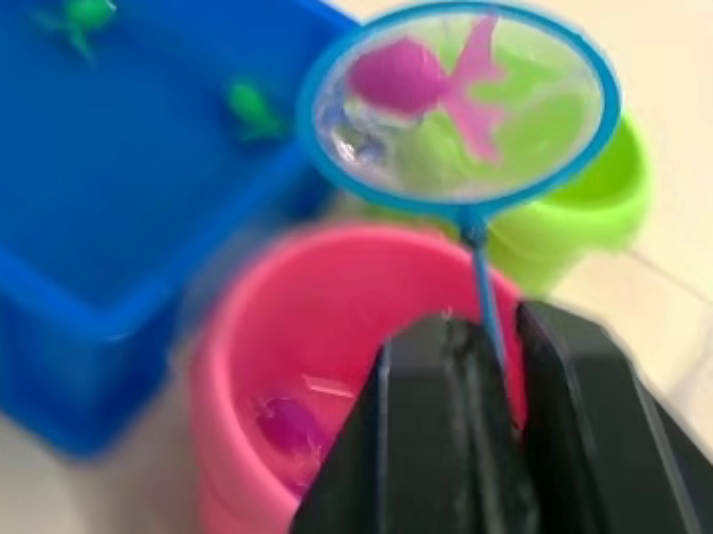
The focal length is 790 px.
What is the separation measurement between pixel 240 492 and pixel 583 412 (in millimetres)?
159

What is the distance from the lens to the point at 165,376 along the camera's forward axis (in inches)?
11.58

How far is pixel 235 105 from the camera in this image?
38.0cm

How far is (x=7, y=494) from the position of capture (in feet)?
0.878

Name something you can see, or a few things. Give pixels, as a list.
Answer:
- net [460,111]
- pink fish [410,79]

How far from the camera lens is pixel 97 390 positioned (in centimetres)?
25.1

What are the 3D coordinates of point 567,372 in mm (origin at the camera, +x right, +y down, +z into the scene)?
(19, 9, 69)

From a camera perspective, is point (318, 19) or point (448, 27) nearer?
point (448, 27)

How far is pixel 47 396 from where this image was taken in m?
0.267

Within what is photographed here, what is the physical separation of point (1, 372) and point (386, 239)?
13.3cm

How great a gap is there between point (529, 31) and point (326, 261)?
95mm

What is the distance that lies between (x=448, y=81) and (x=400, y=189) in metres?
0.031

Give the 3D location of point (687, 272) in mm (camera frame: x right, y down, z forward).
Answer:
(192, 3, 438)

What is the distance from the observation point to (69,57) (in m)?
0.389

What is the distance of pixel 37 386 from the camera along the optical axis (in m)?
0.266

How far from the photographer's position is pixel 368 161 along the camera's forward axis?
0.600 ft

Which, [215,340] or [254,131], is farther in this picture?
[254,131]

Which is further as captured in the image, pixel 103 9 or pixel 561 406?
pixel 103 9
